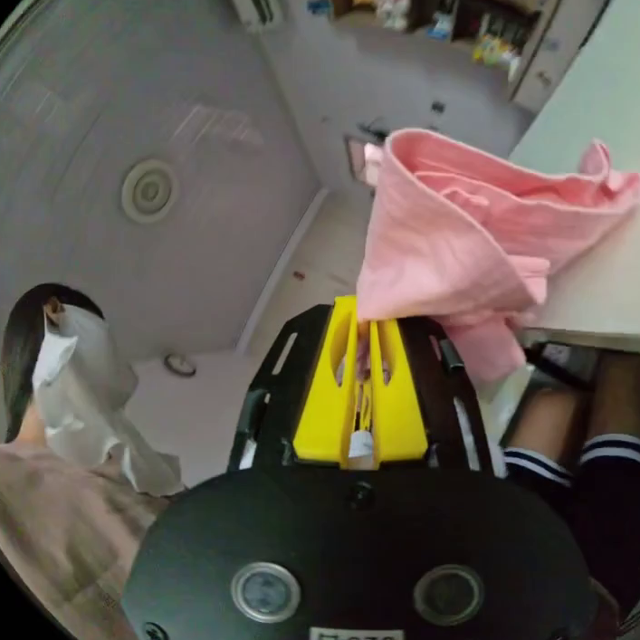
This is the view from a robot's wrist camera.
From where the camera stands, is point (x=246, y=182) or point (x=449, y=132) closer?
A: point (x=246, y=182)
B: point (x=449, y=132)
B
From where the camera stands, is point (x=322, y=430) or point (x=234, y=377) closer?
A: point (x=234, y=377)
B: point (x=322, y=430)
B
From where the camera stands, is point (x=165, y=121) or point (x=271, y=243) closer?
A: point (x=165, y=121)
B: point (x=271, y=243)
A
